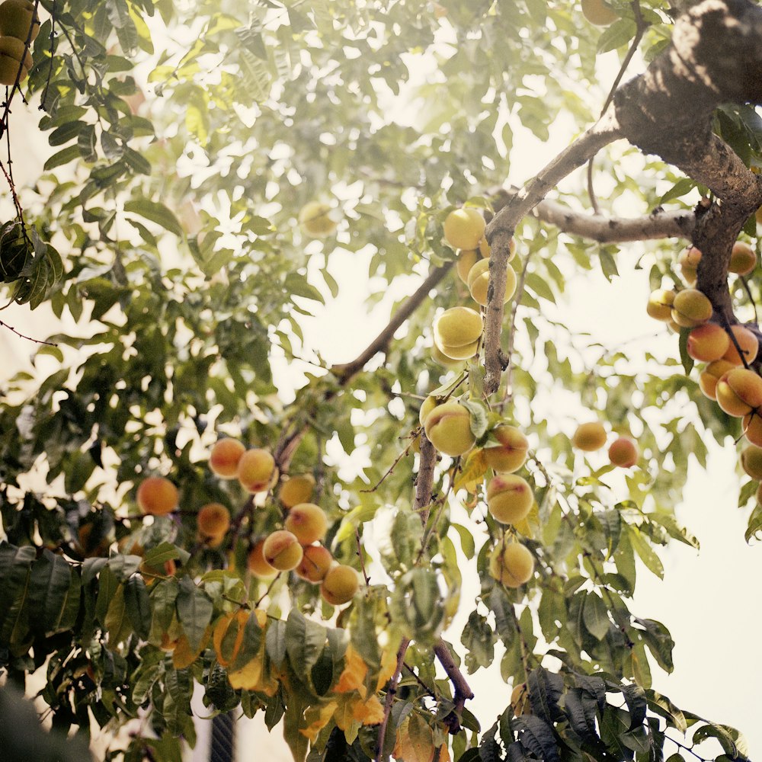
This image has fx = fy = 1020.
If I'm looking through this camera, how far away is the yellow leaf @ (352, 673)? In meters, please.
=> 1.18 meters
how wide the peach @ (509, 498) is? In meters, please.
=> 0.06 meters
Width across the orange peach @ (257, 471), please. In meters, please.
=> 0.07 meters
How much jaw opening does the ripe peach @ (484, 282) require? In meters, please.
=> 0.06 meters
